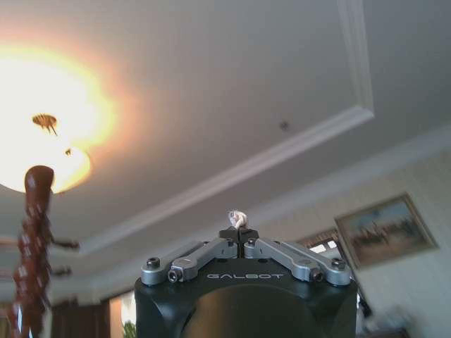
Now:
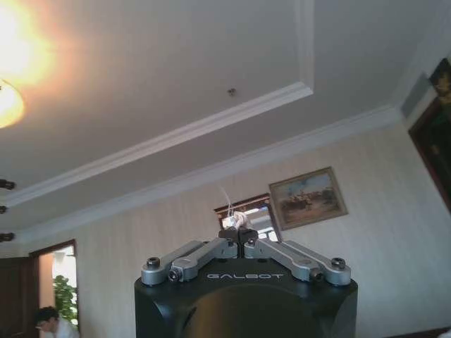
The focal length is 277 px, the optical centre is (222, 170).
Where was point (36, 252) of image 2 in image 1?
[107, 300]
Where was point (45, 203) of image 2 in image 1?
[112, 250]
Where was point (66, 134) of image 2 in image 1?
[128, 185]
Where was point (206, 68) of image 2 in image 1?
[256, 106]
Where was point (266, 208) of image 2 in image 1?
[334, 245]
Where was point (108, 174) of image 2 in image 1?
[167, 220]
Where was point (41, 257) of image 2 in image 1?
[111, 305]
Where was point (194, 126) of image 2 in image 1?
[248, 164]
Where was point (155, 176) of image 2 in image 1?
[213, 217]
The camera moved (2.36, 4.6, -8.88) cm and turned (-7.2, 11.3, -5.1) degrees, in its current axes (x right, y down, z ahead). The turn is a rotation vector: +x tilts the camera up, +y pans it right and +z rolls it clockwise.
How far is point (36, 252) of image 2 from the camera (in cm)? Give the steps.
Match in image 1: (107, 300)
Lens distortion: small
Corrected for the turn = (107, 300) rotated by (7.2, -11.3, 5.1) degrees = (33, 258)
Parallax in y = 258 - 252 = 6 px, too small to triangulate
Depth ≈ 444.8 cm
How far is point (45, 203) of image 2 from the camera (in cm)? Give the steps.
Match in image 1: (112, 250)
Lens distortion: small
Corrected for the turn = (112, 250) rotated by (7.2, -11.3, 5.1) degrees = (41, 207)
Parallax in x = 41 - 45 = -4 px, too small to triangulate
Depth ≈ 368.9 cm
